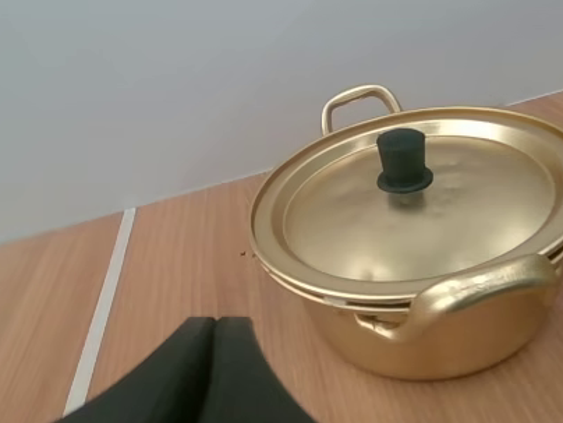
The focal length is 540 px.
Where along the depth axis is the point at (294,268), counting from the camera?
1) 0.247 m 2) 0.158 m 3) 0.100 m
1
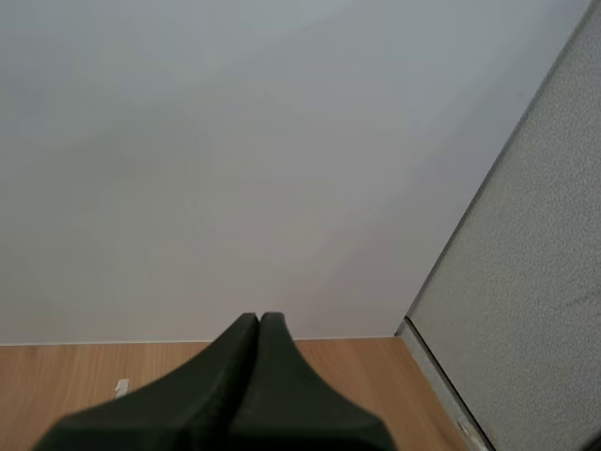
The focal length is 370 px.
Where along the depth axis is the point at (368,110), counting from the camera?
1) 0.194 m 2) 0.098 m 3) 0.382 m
3
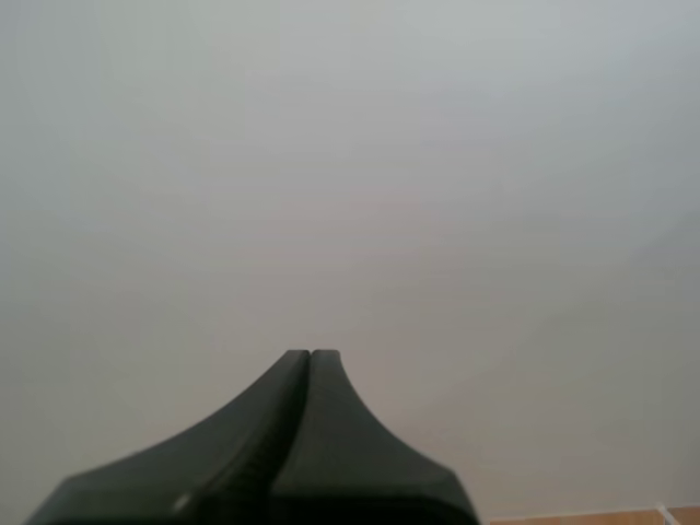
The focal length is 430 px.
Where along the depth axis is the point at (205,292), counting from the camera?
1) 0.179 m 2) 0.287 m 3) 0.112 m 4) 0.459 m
4
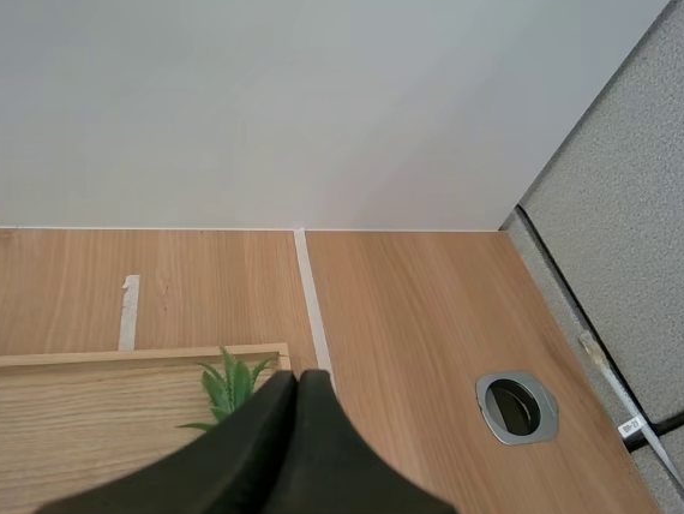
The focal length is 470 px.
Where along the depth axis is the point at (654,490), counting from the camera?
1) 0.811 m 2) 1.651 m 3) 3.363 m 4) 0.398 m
4
